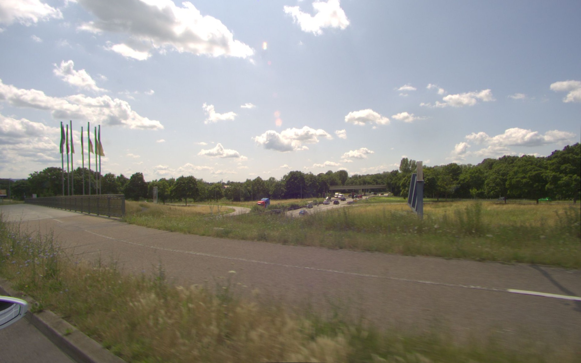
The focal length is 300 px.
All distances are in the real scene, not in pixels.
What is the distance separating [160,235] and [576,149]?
9985cm

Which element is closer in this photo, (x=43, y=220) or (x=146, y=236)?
(x=146, y=236)

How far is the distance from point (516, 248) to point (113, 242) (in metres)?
9.74

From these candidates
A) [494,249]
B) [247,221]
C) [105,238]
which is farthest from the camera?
[247,221]

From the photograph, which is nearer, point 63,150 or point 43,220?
point 43,220

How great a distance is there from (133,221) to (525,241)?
12542 mm

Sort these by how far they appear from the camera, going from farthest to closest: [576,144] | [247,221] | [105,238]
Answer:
1. [576,144]
2. [247,221]
3. [105,238]

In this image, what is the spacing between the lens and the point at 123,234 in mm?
9146

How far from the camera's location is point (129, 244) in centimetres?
761

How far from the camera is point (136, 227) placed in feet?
33.9

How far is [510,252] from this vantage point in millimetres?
5713

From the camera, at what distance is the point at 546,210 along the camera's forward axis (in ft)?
217

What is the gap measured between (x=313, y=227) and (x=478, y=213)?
4.65 m

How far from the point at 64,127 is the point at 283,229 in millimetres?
91004

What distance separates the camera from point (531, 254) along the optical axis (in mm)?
5614

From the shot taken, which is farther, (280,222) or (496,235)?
(280,222)

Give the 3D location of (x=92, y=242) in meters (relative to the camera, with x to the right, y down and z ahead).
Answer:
(-5.40, 1.44, 8.09)

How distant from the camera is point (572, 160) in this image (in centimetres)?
7323

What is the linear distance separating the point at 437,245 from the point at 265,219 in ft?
20.6

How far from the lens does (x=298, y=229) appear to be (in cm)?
907

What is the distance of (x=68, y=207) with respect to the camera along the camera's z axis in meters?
23.3

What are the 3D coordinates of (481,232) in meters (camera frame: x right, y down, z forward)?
(5.02, 1.15, 7.83)

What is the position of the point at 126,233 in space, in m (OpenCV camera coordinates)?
(-5.20, 1.41, 9.38)
